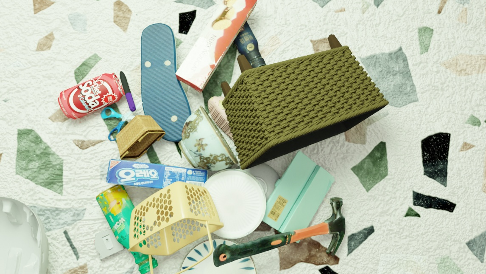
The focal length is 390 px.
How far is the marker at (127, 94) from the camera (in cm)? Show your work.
Edges: (120, 71), (133, 111)
Real span parallel to the image plane ≈ 10.4 cm
Apparent span = √((133 − 120)² + (111 − 71)²) = 42 px
Distance from the camera = focal length × real span ÷ apparent span = 390 × 10.4 ÷ 42 = 96.6 cm
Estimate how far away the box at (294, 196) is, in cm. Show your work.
Edges: (314, 161), (276, 230)
Real span parallel to the image plane ≈ 18.6 cm
Apparent span = √((314 − 276)² + (230 − 161)²) = 79 px
Distance from the camera = focal length × real span ÷ apparent span = 390 × 18.6 ÷ 79 = 91.8 cm
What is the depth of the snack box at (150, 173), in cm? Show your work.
Edges: (107, 171), (205, 181)
Real span parallel to the image plane ≈ 23.1 cm
Apparent span = √((205 − 107)² + (181 − 171)²) = 99 px
Distance from the camera = focal length × real span ÷ apparent span = 390 × 23.1 ÷ 99 = 91.0 cm
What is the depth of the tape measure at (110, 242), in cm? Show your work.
Edges: (99, 258), (123, 246)
Real span parallel to the image plane ≈ 6.3 cm
Apparent span = √((123 − 99)² + (258 − 246)²) = 27 px
Distance from the camera = focal length × real span ÷ apparent span = 390 × 6.3 ÷ 27 = 91.0 cm
